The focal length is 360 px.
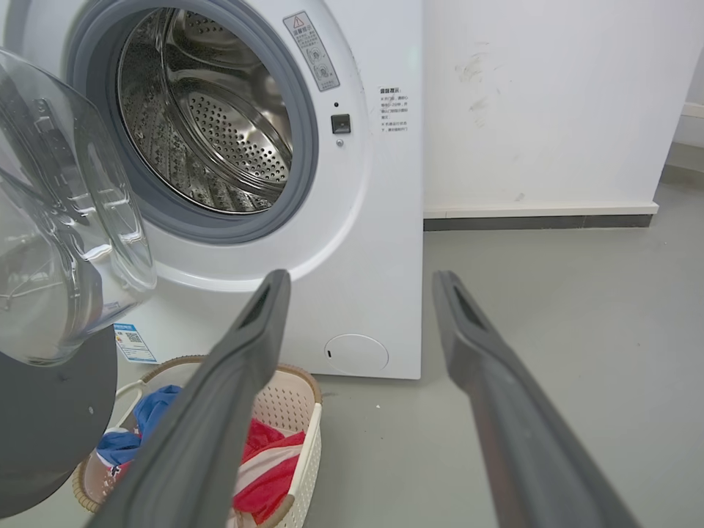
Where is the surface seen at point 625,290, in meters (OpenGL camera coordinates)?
(0.647, -0.063, -0.840)

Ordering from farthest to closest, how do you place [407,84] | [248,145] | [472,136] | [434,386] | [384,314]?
[472,136], [248,145], [434,386], [384,314], [407,84]

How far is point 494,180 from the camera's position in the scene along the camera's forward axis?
1.03 meters

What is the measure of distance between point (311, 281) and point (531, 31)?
79.4 cm

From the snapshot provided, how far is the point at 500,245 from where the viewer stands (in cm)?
104.7

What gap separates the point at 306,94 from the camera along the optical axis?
42.2cm

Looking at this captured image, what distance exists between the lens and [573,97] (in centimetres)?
88.9

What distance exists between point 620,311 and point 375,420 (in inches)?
23.70

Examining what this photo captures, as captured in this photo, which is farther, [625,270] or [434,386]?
[625,270]

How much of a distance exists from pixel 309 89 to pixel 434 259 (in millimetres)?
693

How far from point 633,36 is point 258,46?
90.4 centimetres

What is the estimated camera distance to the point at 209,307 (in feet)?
2.06

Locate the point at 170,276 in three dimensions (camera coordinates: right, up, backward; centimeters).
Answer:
(-30.5, -2.0, -60.3)

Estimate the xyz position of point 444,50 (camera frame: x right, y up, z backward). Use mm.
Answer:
(225, 522, -870)

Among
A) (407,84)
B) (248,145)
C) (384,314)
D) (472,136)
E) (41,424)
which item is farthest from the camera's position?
(472,136)

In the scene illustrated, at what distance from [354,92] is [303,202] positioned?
6.48 inches

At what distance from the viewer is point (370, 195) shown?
460 millimetres

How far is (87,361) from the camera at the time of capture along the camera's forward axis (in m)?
0.29

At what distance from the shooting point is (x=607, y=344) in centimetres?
72.2

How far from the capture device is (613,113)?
894 millimetres

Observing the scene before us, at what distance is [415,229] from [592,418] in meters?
0.46

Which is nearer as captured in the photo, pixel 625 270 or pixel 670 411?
pixel 670 411

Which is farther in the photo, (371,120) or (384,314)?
(384,314)
